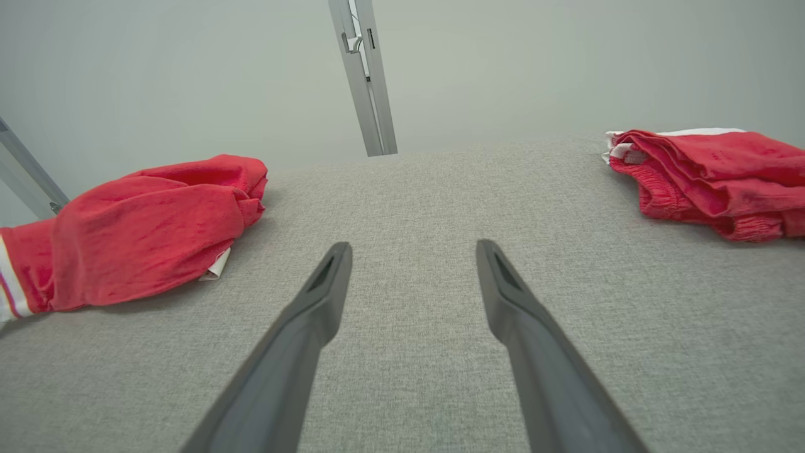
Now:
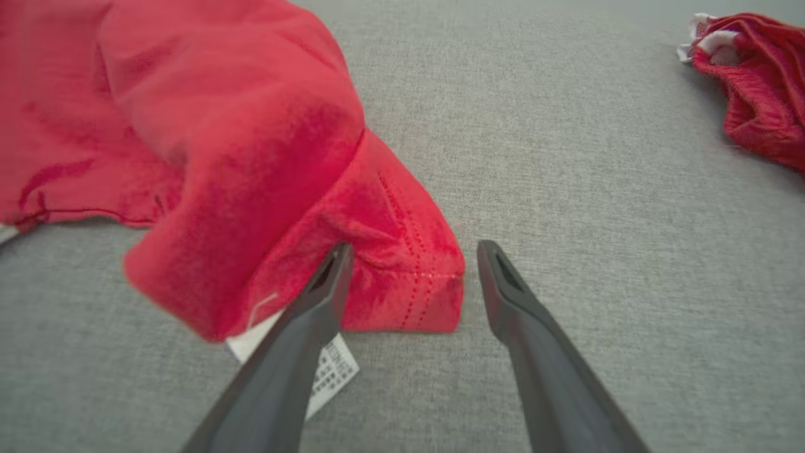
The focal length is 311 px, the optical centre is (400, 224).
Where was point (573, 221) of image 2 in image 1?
[537, 294]
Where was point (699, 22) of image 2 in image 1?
[611, 137]
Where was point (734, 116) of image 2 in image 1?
[644, 198]
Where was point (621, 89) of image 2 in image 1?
[561, 196]
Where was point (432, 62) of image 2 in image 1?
[429, 205]
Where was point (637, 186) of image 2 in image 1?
[579, 262]
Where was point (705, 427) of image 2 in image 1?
[654, 417]
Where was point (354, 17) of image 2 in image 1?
[374, 183]
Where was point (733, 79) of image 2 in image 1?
[636, 175]
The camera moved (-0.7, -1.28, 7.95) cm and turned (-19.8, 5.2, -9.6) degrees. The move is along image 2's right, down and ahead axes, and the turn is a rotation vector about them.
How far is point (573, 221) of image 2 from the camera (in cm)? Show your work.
In image 1: (537, 294)
Lens distortion: small
Without the rotation = (537, 294) rotated by (19.8, -5.2, 9.6) degrees = (497, 203)
Shift in x = 497 - 573 = -76 px
Pixels from centre = 497 - 400 = 97 px
Depth = (focal length * move right - pixels from centre * move ahead) / shift = (311 * (-0.7) - 97 * 7.95) / (-76) = (-217.7 - 771.15) / (-76) = -988.85 / (-76) = 13.0 cm
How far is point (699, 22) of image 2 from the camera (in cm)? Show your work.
In image 1: (611, 137)
Lens distortion: too large to triangulate
Depth by eye: about 20.9 cm
